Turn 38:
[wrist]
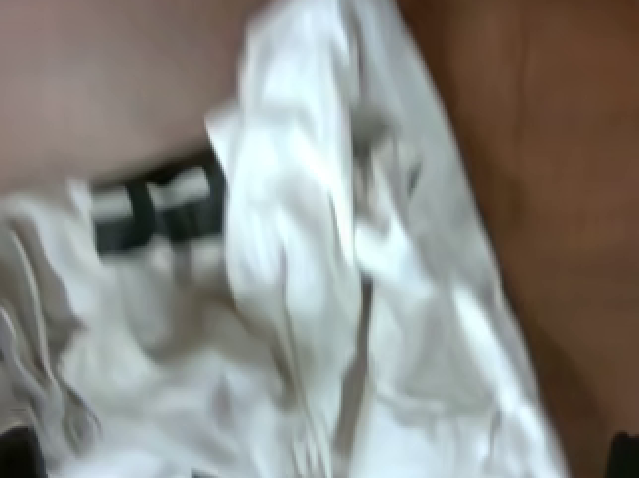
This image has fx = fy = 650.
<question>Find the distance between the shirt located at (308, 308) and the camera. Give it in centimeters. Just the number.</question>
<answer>24.1</answer>
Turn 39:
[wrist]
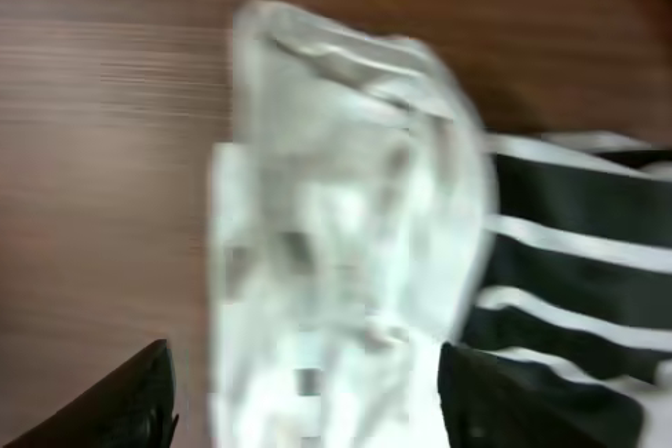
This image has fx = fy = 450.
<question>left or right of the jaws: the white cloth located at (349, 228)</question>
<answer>right</answer>
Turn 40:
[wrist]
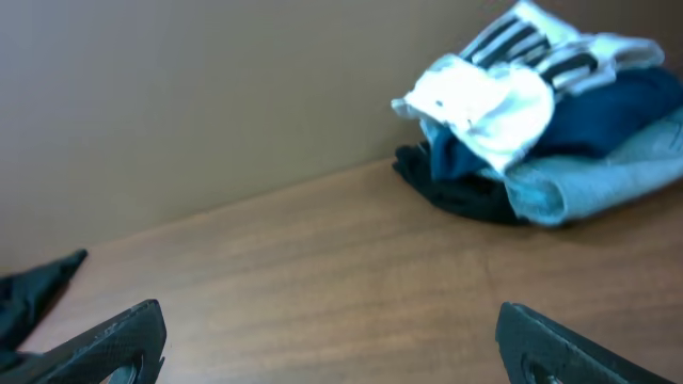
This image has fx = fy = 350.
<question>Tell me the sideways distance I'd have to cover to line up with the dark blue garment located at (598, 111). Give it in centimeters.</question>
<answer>right by 24.2</answer>
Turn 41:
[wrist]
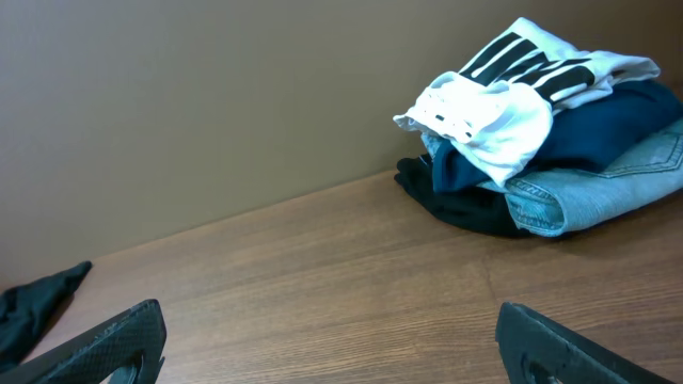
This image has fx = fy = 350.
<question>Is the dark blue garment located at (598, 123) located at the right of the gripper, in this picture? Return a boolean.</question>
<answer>True</answer>
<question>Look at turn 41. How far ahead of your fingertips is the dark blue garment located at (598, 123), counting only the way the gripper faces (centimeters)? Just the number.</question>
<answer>25.6</answer>
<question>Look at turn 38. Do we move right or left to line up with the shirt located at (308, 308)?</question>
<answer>left</answer>
